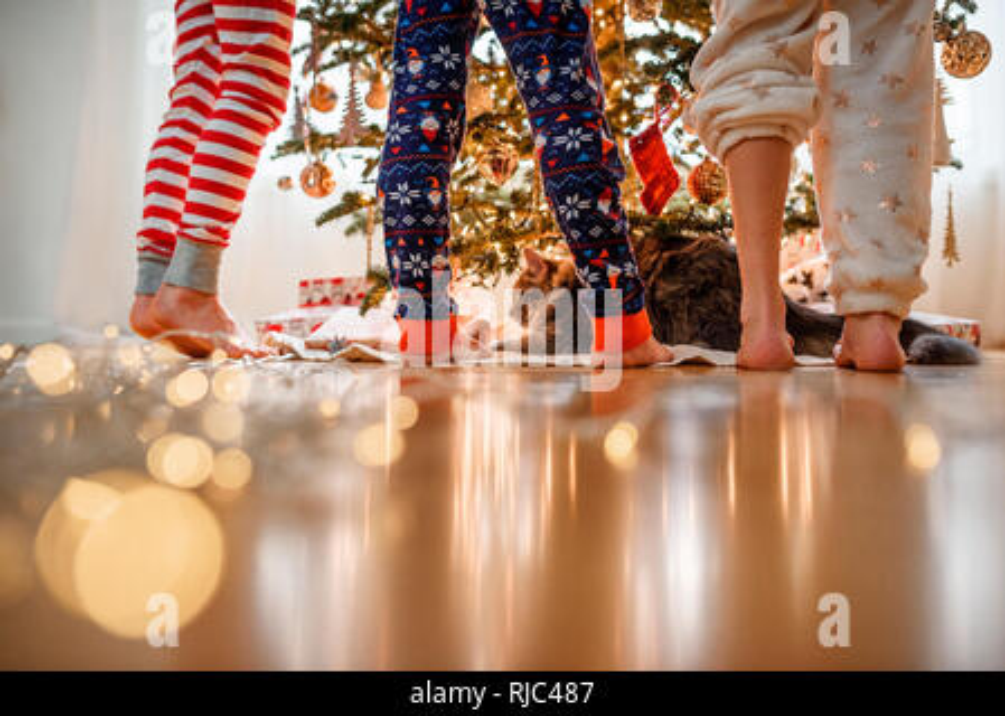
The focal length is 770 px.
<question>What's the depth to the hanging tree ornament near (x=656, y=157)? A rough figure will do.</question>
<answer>107 cm</answer>
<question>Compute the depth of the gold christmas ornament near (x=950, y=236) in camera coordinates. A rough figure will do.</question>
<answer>134 cm</answer>
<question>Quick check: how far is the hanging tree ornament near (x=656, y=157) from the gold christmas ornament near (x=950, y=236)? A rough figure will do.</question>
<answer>64 cm</answer>
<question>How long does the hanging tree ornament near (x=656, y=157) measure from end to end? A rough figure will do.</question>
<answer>18 cm</answer>
